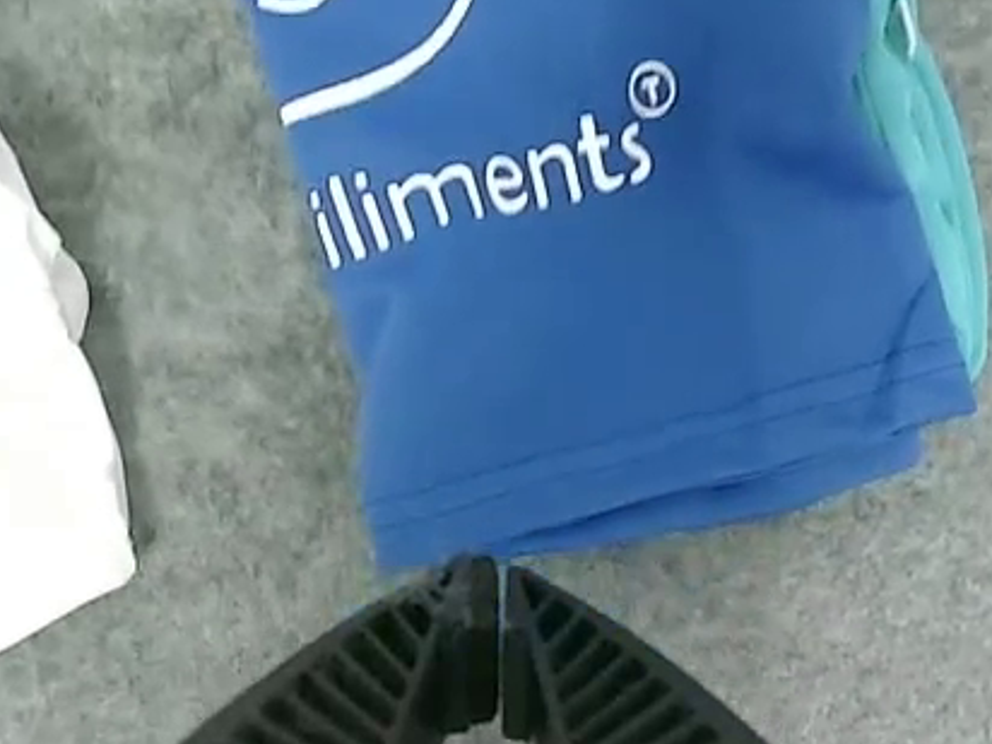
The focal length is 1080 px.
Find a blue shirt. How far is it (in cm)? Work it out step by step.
Position in the image: (615, 217)
Endpoints: (317, 240), (873, 133)
Size in the image = √((873 - 317)² + (240 - 133)²) = 566 px
Physical size ≈ 13.2 cm
Distance from the camera = focal length × physical size / size in the image = 1080 × 13.2 / 566 = 25.2 cm
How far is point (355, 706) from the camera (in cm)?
10.4
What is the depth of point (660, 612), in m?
0.295
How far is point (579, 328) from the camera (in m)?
0.259
